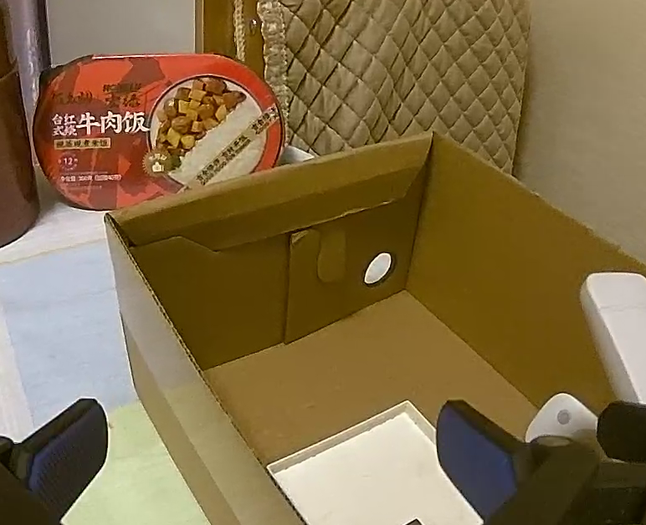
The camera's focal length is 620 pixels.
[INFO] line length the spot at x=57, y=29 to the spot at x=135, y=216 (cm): 99
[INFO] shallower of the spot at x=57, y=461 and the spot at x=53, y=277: spot at x=57, y=461
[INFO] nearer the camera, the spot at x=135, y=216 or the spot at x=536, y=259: spot at x=135, y=216
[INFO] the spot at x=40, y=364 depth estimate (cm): 36
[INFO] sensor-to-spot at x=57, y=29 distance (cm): 107
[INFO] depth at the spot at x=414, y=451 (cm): 30
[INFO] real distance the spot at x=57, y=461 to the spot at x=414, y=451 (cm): 22
